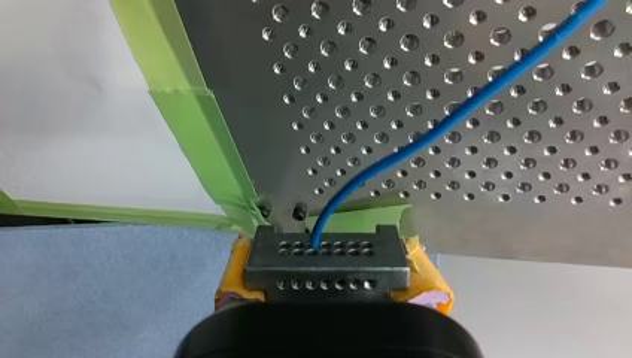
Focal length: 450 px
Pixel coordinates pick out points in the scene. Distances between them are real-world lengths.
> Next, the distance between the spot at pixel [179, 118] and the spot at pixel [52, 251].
Approximately 0.278 meters
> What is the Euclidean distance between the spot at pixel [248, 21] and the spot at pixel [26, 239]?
Approximately 0.385 meters
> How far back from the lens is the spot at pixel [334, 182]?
Approximately 0.314 meters
